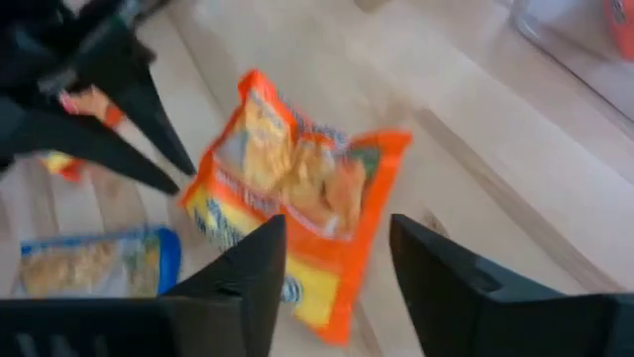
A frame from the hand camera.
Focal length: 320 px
Question: Is the red-and-yellow Maruchan packet located at 89,103 higher or lower than the gripper's aim point in the wrist camera, and by what distance? I need it in metres.
Answer: up 0.017 m

Question: how far till the fingertips are even with the blue packet located at 122,264
I need it in metres.
Answer: around 0.085 m

Question: The blue packet located at 122,264, left or right of the fingertips, and how much? I need it in metres.
Answer: left 0.140 m

Question: How far across, left or right, is the red-and-yellow Maruchan packet located at 89,103 from the jaws? I need it in metres.
Answer: left 0.211 m

Question: Say whether the orange Maruchan packet located at 284,165 is less than 0.04 m from the pincer tips.
Answer: no

